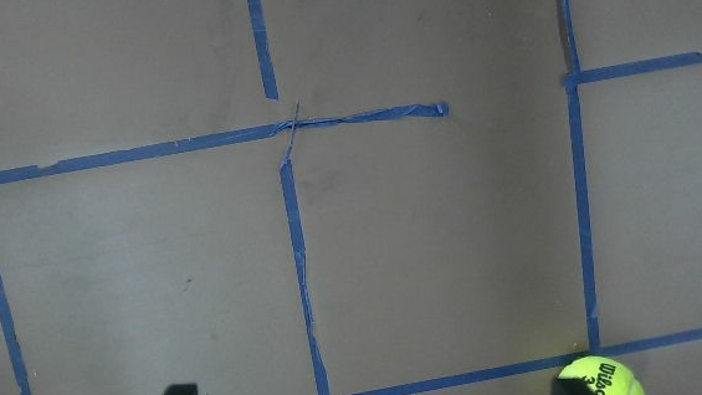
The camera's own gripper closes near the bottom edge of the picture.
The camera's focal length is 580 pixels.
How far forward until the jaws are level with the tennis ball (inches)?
About 11.1 inches.
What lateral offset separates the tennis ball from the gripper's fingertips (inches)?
8.0 inches to the right.
